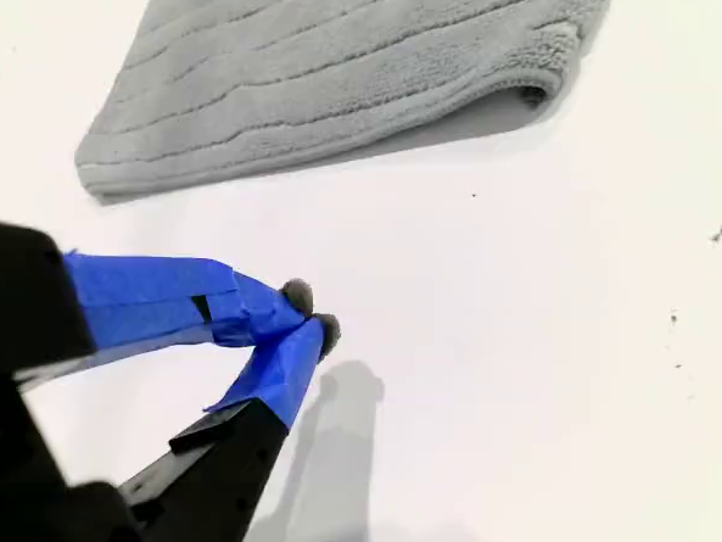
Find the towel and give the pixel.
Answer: (334, 74)
